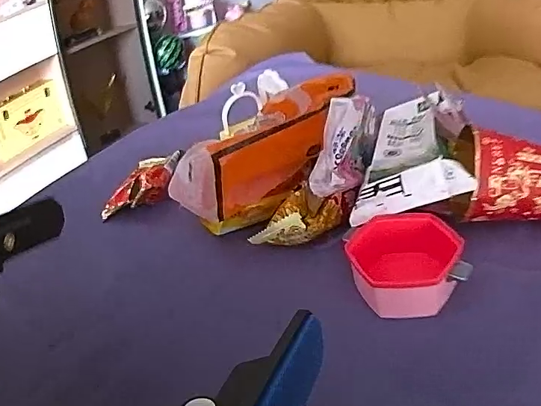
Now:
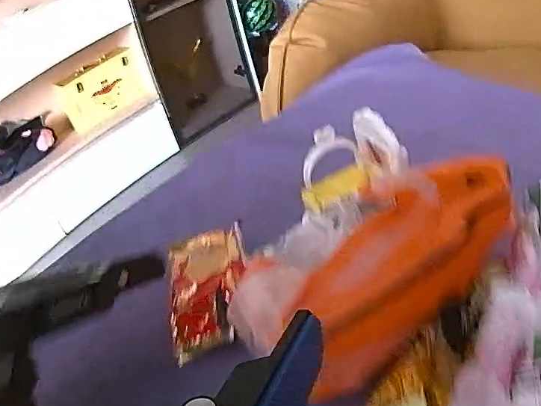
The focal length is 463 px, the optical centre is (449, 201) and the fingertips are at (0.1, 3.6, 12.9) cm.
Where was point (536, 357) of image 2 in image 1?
[371, 182]
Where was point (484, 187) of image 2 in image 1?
[338, 89]
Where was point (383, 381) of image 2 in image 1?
[271, 216]
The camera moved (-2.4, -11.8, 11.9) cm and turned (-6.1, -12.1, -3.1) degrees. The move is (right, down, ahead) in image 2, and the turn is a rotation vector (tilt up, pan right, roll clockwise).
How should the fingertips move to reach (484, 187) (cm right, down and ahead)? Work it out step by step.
In image 1: (338, 89)
Lens distortion: small
Corrected for the turn = (338, 89) rotated by (6.1, 12.1, 3.1) degrees = (443, 36)
Disparity in y = 36 - 187 = -151 px
Pixels from centre = 36 - 201 = -165 px
Depth = (focal length * move down - pixels from centre * move ahead) / disparity = (463 * (-11.8) - (-165) * 11.9) / (-151) = (-5463.4 - (-1963.5)) / (-151) = -3499.9 / (-151) = 23.2 cm
Right of the camera = (x - centre x) * depth / focal length = (484 - 449) * 23.2 / 463 = 1.8 cm
Down from the camera = (y - centre y) * depth / focal length = (187 - 201) * 23.2 / 463 = -0.7 cm
From the fingertips = (right, down, depth) - fingertips = (1.8, -0.7, 23.2) - (0.1, 3.6, 12.9) = (1.7, -4.3, 10.3) cm
If I closed now, would that point be between the fingertips? no
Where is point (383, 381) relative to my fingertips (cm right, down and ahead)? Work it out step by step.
In image 1: (271, 216)
Lens distortion: large, but it mostly cancels out here
Corrected for the turn = (271, 216) rotated by (6.1, 12.1, 3.1) degrees = (377, 160)
Disparity in y = 160 - 381 = -221 px
Pixels from centre = 160 - 201 = -41 px
Depth = (focal length * move down - pixels from centre * move ahead) / disparity = (463 * (-11.8) - (-41) * 11.9) / (-221) = (-5463.4 - (-487.9)) / (-221) = -4975.5 / (-221) = 22.5 cm
Right of the camera: about -3.4 cm
Down from the camera: about 9.3 cm
From the fingertips = (right, down, depth) - fingertips = (-3.4, 9.3, 22.5) - (0.1, 3.6, 12.9) = (-3.5, 5.7, 9.6) cm
If I closed now, would that point be between the fingertips? no
